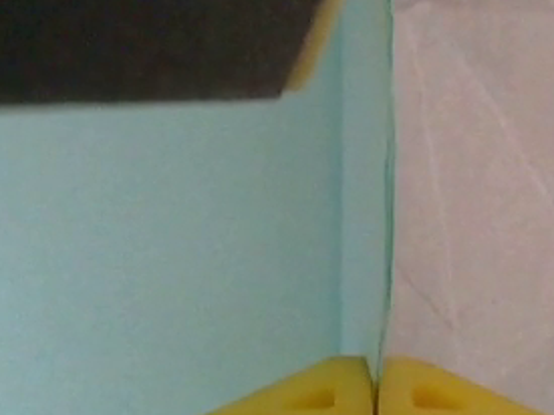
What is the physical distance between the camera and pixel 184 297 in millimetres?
142

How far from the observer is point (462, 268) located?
0.446 feet

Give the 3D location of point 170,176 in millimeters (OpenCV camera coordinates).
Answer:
(-18, -6, 139)

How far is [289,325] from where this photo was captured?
0.14m

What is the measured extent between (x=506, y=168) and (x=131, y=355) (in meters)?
0.07

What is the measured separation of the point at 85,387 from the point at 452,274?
0.214 feet

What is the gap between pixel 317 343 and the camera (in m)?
0.14

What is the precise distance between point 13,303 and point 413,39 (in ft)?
0.27

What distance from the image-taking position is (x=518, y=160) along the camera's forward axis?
0.14 meters

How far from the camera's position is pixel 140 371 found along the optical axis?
0.14 m

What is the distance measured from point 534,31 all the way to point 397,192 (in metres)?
0.04

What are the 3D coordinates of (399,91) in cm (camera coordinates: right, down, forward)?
(2.1, -2.0, 13.3)

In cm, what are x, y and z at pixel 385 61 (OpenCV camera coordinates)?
(1.9, -2.5, 13.3)

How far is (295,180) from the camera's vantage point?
138mm

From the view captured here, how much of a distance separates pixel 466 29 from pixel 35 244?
8.3 centimetres

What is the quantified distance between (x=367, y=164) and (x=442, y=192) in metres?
0.01

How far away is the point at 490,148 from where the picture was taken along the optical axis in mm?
135

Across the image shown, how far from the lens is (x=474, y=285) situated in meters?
0.14
